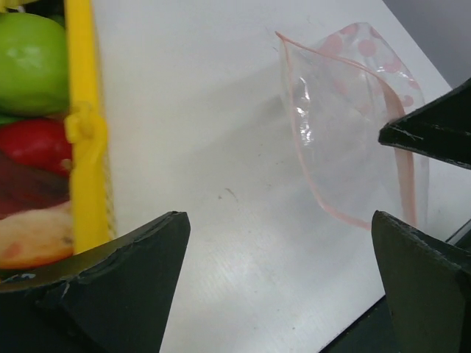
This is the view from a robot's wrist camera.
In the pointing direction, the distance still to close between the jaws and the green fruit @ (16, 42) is 0.143 m.
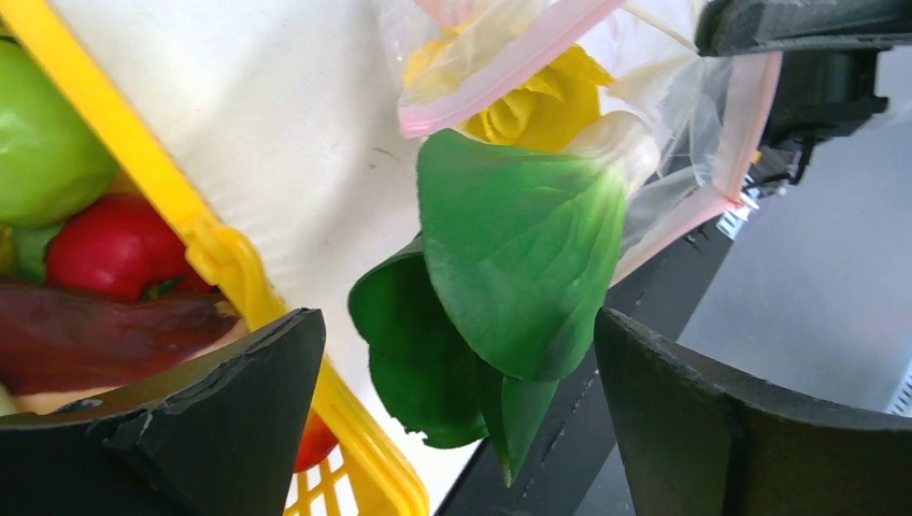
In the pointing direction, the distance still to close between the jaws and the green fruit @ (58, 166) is 0.078 m.
